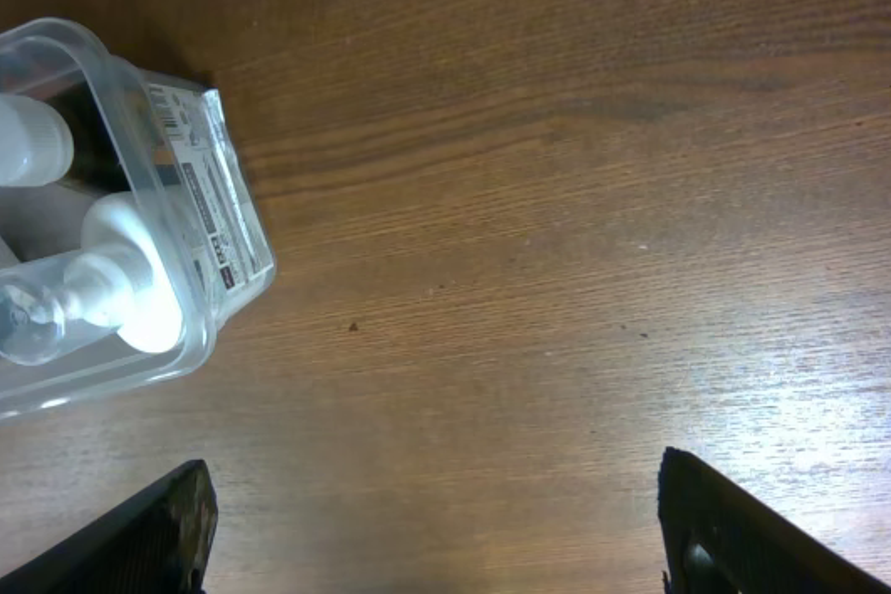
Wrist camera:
Can you tell me the distance from the gripper's fingers to the white cap located at (x=10, y=138)?
17.7 centimeters
